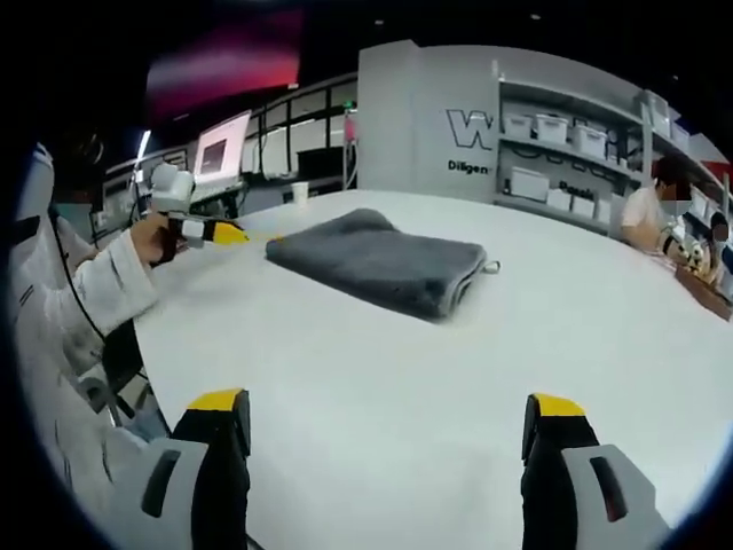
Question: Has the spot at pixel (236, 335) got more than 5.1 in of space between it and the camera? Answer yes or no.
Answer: yes

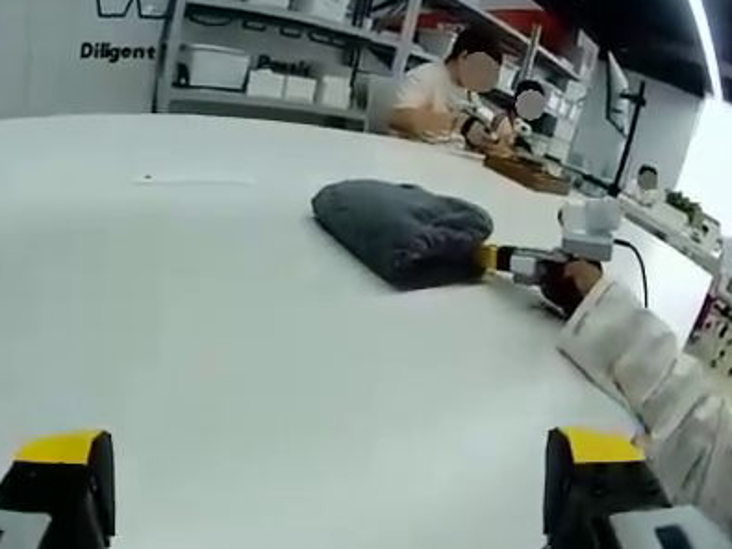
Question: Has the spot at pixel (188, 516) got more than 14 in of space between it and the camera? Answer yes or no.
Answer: no

